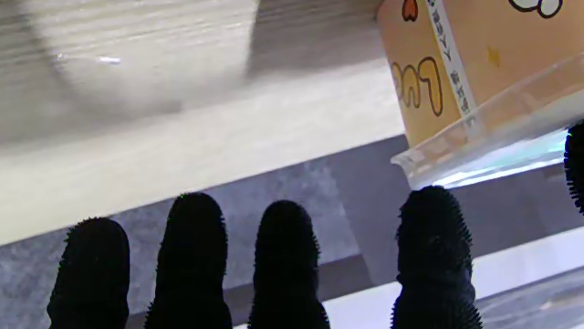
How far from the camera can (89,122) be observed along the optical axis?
0.166 meters

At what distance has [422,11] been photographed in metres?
0.121

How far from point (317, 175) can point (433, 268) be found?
0.262 meters

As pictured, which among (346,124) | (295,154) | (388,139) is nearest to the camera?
(346,124)

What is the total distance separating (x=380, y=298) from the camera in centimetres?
36.9

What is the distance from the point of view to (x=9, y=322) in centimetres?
32.6

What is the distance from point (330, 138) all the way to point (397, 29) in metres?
0.190

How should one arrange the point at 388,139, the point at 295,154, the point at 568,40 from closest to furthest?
the point at 568,40
the point at 295,154
the point at 388,139

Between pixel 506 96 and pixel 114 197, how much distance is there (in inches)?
9.99

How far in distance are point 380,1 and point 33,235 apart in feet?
0.952

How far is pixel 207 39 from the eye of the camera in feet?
0.440

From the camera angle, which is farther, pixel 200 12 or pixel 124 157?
pixel 124 157

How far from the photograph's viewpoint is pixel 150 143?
211 mm

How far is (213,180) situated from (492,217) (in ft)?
0.709

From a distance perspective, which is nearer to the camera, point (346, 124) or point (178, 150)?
point (178, 150)

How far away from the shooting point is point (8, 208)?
0.247 meters

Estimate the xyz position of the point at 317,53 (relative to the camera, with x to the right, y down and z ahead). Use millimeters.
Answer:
(8, -38, 168)

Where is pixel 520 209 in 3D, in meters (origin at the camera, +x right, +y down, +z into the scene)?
(0.179, 0.035, 0.396)

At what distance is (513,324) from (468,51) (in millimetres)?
321

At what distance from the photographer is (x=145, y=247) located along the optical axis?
35.3 cm

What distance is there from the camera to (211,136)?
230 mm

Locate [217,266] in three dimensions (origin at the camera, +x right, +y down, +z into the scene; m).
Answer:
(-0.018, 0.025, 0.126)

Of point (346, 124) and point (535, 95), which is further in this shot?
point (346, 124)
